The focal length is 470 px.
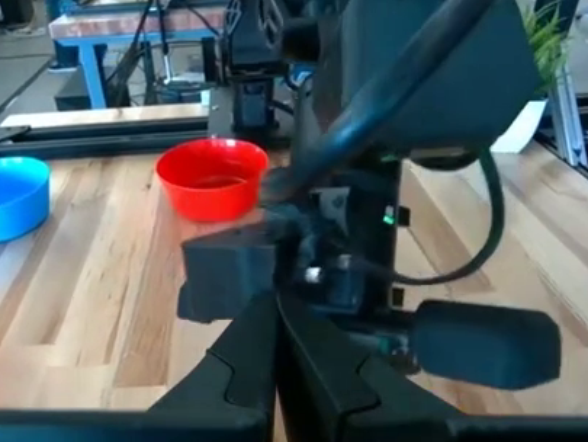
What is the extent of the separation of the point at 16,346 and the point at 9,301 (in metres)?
0.059

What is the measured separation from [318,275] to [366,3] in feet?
0.309

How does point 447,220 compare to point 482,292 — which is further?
point 447,220

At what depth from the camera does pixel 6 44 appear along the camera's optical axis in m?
4.280

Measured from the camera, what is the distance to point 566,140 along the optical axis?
59.2 cm

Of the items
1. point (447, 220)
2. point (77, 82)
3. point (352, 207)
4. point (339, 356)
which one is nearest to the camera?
point (339, 356)

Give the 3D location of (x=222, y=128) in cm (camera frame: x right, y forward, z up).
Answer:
(-9.8, 63.8, 12.5)

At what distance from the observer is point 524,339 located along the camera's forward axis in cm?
16.0

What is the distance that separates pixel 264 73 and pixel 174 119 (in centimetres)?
15.5

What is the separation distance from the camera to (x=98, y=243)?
1.475 ft

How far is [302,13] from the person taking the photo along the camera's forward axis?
215mm

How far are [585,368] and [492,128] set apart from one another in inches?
10.47

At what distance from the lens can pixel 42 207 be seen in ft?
1.530

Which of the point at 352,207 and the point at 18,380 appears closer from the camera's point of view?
the point at 352,207

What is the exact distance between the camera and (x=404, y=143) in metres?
0.143

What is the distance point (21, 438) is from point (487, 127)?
0.140 m

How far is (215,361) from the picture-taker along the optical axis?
0.069 metres

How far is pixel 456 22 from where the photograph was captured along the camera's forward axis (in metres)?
0.129

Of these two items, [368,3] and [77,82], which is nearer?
[368,3]

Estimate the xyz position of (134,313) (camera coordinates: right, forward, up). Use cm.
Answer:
(-13.1, 37.1, -7.6)

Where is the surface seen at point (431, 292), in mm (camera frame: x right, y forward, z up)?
(111, 396, -59)

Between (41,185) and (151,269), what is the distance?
0.512 ft

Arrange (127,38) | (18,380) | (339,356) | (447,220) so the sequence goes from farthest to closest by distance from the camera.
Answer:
1. (127,38)
2. (447,220)
3. (18,380)
4. (339,356)
